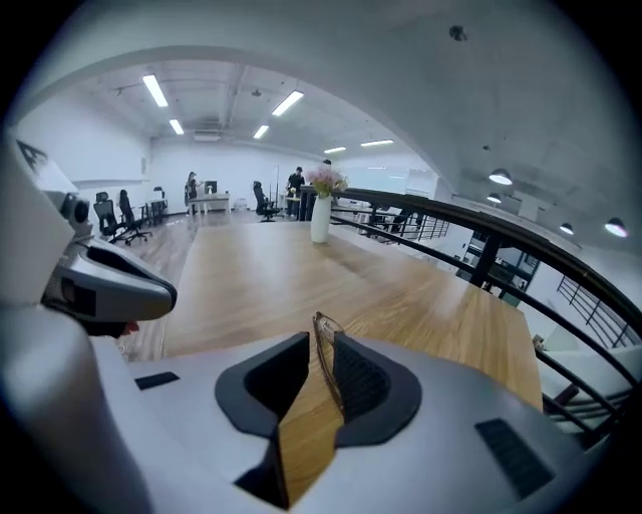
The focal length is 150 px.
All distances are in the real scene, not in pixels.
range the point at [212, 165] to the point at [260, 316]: 6.14 m
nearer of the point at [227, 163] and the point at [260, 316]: the point at [260, 316]
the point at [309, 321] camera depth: 0.24 m
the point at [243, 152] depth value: 4.31 m
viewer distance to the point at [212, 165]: 4.00 m
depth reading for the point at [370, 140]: 4.01 m
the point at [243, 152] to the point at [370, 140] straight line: 4.30 m
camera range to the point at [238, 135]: 3.90 m
